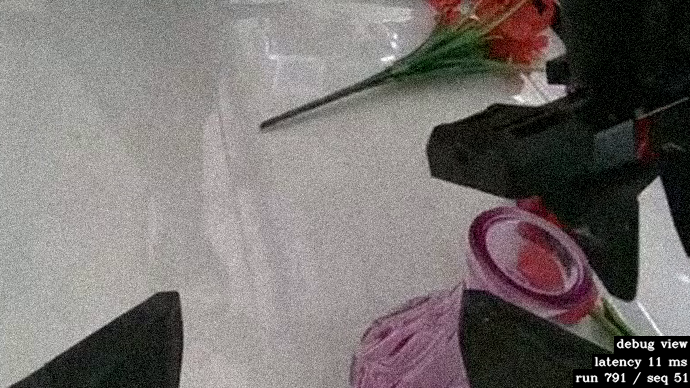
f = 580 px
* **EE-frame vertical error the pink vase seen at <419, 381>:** 0.07 m down
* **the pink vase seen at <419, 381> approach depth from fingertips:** 0.08 m
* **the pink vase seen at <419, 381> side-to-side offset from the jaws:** 0.04 m to the right
